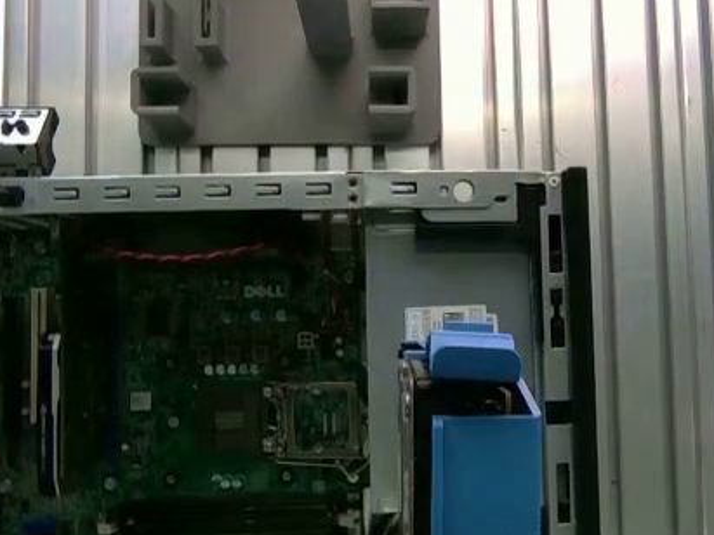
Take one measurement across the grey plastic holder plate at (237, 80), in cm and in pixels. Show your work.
Real size ~ 19.2 cm
Edge pixels: (143, 2), (435, 2)
Size in pixels = 435 - 143 = 292 px
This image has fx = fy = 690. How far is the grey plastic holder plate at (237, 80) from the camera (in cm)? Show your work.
Depth = focal length * real size / size in pixels = 690 * 19.2 / 292 = 45.4 cm
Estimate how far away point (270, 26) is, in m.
0.471
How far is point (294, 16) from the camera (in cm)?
47.2
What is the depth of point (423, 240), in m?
0.318
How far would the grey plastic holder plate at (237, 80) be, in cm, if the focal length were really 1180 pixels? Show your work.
Depth = focal length * real size / size in pixels = 1180 * 19.2 / 292 = 77.6 cm
